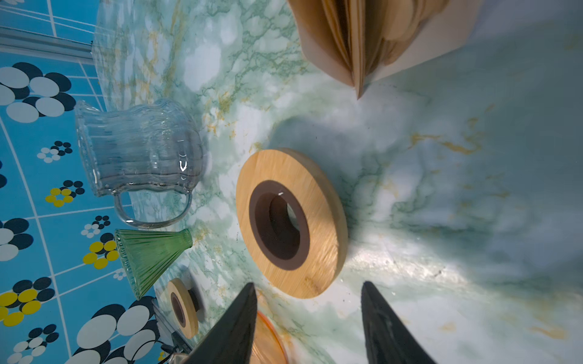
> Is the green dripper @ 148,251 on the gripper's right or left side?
left
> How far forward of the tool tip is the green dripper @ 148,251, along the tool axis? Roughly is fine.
~5 inches
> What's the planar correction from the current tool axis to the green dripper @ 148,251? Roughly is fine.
8 inches left, 4 inches down
